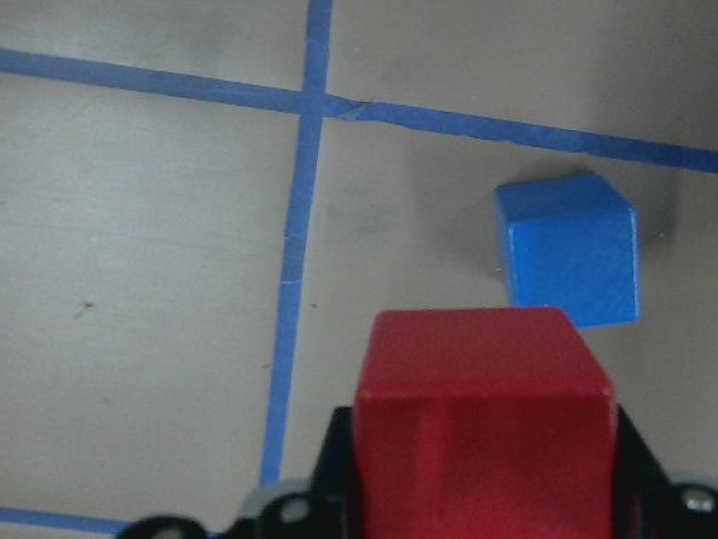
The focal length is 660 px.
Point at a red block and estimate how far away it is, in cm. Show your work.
Pixel: (485, 415)
Edges: (354, 425), (615, 425)
Apparent size = 615 - 354 = 261 px
Actual size ≈ 5.0 cm
Depth = focal length · actual size / apparent size = 660 · 5.0 / 261 = 12.6 cm
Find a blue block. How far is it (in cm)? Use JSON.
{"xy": [567, 229], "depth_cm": 25.0}
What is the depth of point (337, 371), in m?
0.322
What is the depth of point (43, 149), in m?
0.286
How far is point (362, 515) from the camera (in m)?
0.126
